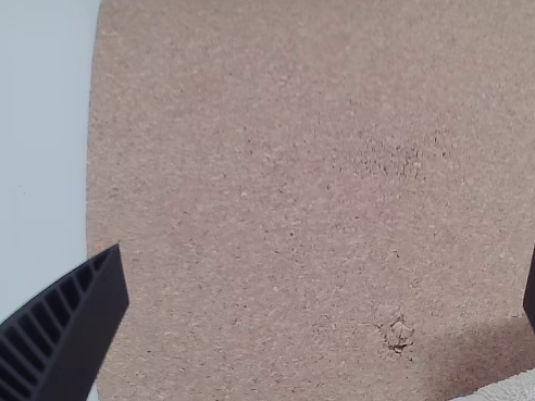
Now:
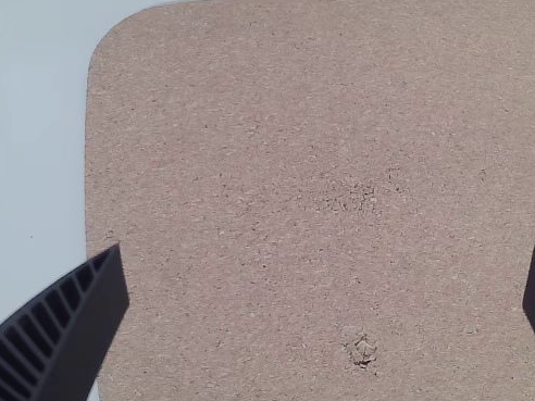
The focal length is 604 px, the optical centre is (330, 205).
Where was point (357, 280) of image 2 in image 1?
[395, 254]
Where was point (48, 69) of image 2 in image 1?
[56, 8]
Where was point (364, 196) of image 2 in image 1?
[407, 159]
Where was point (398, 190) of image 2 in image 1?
[444, 155]
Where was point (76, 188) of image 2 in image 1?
[80, 139]
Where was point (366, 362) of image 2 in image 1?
[402, 346]
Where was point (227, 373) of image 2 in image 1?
[244, 355]
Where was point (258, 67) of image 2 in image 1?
[291, 12]
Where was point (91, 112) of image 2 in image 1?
[102, 55]
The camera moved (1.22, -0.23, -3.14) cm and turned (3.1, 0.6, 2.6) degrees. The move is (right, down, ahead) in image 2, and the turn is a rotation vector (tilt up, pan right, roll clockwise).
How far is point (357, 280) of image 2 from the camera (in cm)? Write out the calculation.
Match in image 1: (395, 254)
Lens distortion: small
Corrected for the turn = (395, 254) rotated by (-3.1, -0.6, -2.6) degrees = (392, 284)
Parallax in x = 392 - 357 = 35 px
Pixels from centre = 392 - 330 = 62 px
Depth = (focal length × move right - pixels from centre × move ahead) / parallax = (604 × 1.22 - 62 × (-3.14)) / 35 = (736.88 - (-194.68)) / 35 = 931.56 / 35 = 26.6 cm
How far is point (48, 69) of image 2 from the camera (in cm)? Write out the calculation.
Match in image 1: (56, 8)
Lens distortion: too large to triangulate
Estimated depth ≈ 28.0 cm
